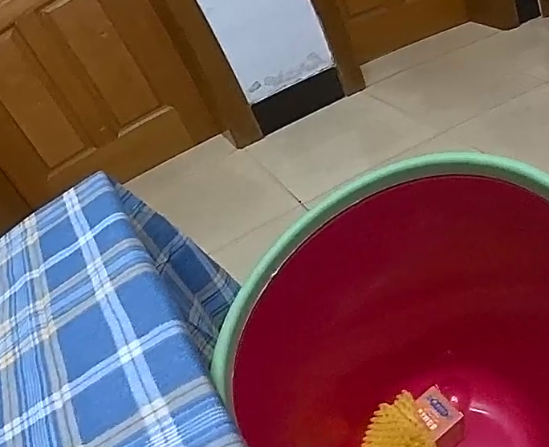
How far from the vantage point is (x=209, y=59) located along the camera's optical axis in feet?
5.089

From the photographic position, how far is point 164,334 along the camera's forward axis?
0.256 m

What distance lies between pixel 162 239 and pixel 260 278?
0.231 metres

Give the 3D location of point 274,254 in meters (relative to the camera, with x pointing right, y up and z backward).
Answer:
(0.000, -0.020, -0.324)

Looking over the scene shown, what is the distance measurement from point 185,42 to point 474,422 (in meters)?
1.450

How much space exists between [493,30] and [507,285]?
2.023 metres

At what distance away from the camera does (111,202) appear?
41.0 cm

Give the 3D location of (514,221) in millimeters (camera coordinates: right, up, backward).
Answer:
(158, 9, -298)

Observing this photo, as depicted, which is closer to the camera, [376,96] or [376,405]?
[376,405]

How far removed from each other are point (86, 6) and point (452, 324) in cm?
160.5

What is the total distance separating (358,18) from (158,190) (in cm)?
107.7

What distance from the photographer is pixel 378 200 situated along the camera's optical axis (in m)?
0.334

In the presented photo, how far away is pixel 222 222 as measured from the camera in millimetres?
1413

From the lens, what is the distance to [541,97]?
1.414m

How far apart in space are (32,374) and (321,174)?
122.2 cm

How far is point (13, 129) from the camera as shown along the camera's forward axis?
63.10 inches

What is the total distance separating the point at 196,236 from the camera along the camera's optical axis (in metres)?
1.402

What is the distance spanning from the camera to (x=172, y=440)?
20.0 centimetres

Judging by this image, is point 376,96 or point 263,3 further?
point 376,96

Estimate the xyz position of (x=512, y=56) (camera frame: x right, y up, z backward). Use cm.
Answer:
(93.9, 68.1, -169.1)

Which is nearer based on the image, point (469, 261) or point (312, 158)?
point (469, 261)

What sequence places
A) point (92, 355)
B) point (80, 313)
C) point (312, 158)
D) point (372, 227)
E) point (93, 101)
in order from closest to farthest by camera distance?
point (92, 355) → point (80, 313) → point (372, 227) → point (312, 158) → point (93, 101)

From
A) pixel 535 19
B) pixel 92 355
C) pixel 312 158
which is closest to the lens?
pixel 92 355
